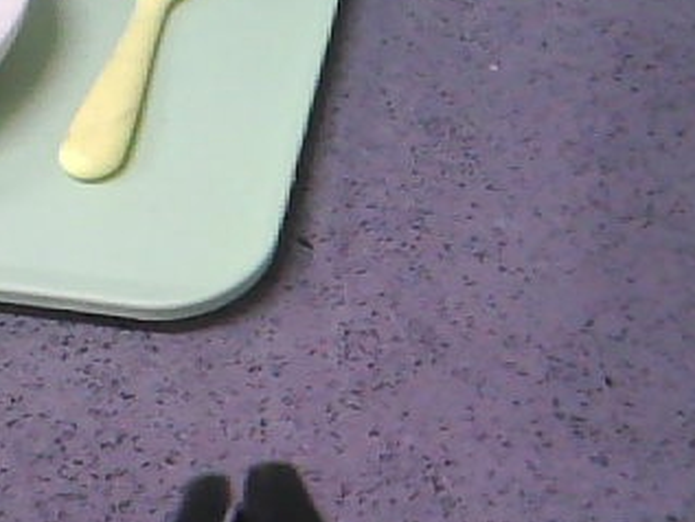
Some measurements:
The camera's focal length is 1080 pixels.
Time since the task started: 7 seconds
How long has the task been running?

The task has been running for 7 seconds.

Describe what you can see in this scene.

A pale green tray with rounded corners sits at the upper left on a purple speckled surface. A yellow utensil handle lies on it, and the edge of a pale object shows at the far left. Two dark, blurry gripper tips poke in at the bottom.

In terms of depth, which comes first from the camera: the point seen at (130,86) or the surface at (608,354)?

surface at (608,354)

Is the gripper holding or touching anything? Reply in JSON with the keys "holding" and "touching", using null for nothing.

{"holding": null, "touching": null}

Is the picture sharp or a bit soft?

The picture is a bit soft and grainy, with little fine detail.

